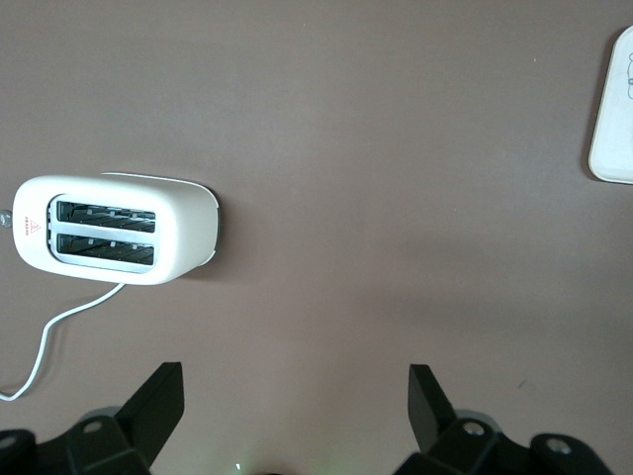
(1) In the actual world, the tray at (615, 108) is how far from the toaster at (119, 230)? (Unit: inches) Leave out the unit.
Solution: 28.1
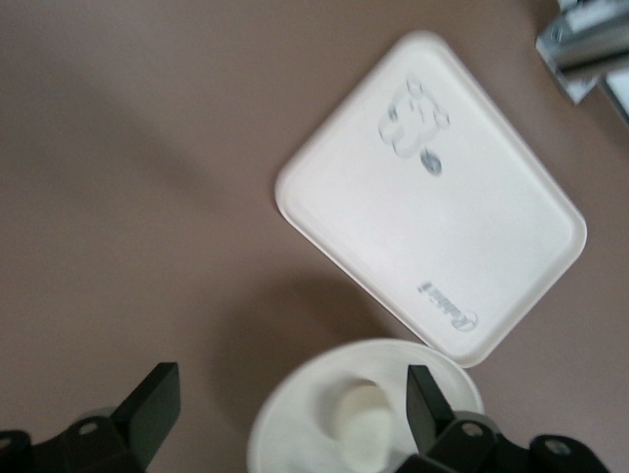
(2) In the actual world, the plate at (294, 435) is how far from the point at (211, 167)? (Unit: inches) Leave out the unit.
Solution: 10.8
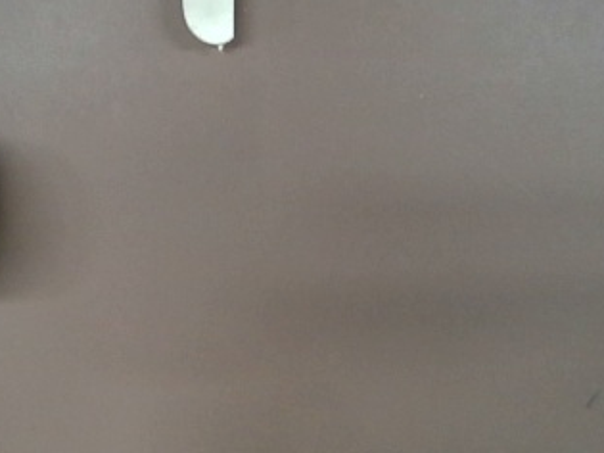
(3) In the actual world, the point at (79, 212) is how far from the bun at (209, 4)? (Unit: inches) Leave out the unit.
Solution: 8.0
